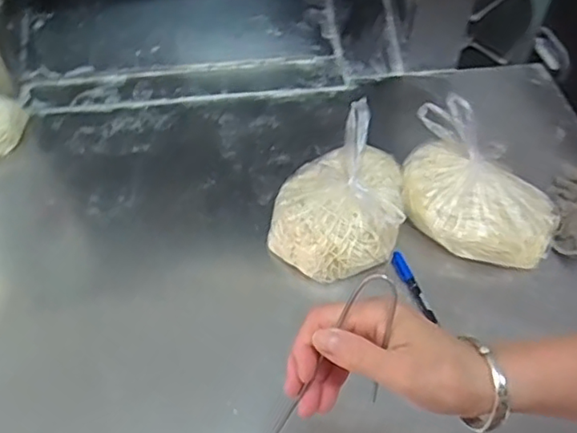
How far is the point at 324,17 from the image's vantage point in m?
1.091

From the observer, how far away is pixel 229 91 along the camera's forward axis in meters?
1.005

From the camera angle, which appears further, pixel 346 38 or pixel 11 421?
pixel 346 38

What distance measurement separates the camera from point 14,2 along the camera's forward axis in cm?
109.1

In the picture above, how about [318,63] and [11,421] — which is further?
[318,63]

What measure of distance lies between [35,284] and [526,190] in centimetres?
63.6

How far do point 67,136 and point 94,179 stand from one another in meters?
0.120

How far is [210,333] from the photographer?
2.328 ft

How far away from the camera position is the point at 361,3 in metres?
1.162

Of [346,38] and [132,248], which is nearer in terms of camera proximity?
[132,248]

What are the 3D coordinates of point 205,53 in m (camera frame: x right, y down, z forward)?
(-0.150, -0.295, 1.080)

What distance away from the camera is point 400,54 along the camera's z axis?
3.436 feet

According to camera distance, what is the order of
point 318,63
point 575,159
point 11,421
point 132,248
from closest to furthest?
1. point 11,421
2. point 132,248
3. point 575,159
4. point 318,63

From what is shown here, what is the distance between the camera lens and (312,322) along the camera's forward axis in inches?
14.78

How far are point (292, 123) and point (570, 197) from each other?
0.413 metres

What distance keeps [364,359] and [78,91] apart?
2.696 feet

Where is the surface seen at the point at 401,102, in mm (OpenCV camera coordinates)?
(192, -196, 1042)

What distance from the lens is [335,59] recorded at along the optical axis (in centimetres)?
104.3

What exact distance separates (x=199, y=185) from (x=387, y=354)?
56.5 centimetres

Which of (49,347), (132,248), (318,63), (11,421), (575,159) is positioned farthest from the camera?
(318,63)

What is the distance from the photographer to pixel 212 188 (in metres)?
0.867

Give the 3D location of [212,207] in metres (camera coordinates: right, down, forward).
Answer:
(-0.107, -0.013, 0.838)

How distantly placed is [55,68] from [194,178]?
0.370 m
